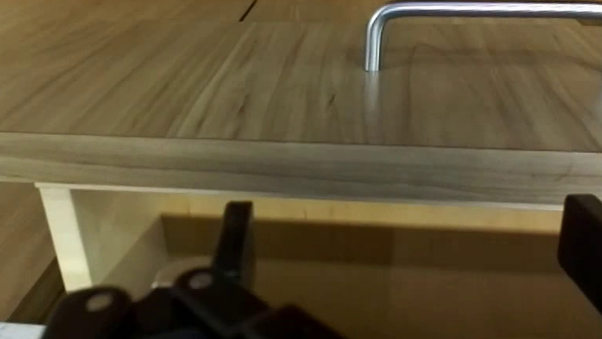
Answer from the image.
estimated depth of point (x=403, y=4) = 236 mm.
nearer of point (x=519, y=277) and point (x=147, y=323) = Point (x=147, y=323).
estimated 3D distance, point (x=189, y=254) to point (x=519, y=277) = 197 mm.
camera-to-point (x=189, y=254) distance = 354 mm.
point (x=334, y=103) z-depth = 221 mm.
